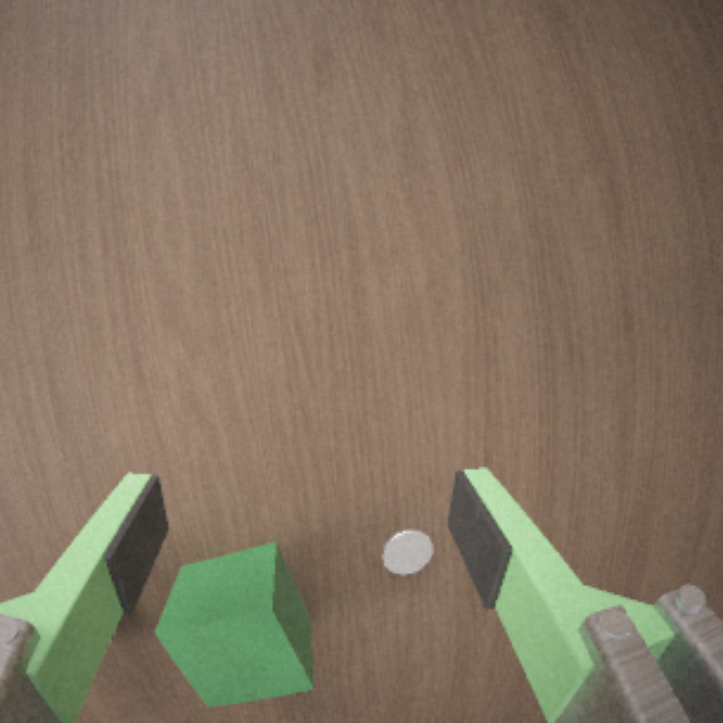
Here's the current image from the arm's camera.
Seen from the camera, the coin near column 406, row 551 lies at a depth of 0.139 m.
In this image, the depth of the cube near column 240, row 629 is roughly 0.098 m.
The picture puts the spot at pixel column 88, row 22 at a depth of 0.100 m.
The range from the camera to the spot at pixel column 487, row 304 is 0.134 m.
The spot at pixel column 612, row 240 appears at a camera distance of 0.138 m.
The z-distance from the camera to the spot at pixel column 698, row 261 is 0.147 m.
The picture puts the spot at pixel column 603, row 169 at a depth of 0.135 m.
The cube near column 240, row 629 and the coin near column 406, row 551 are 0.063 m apart.
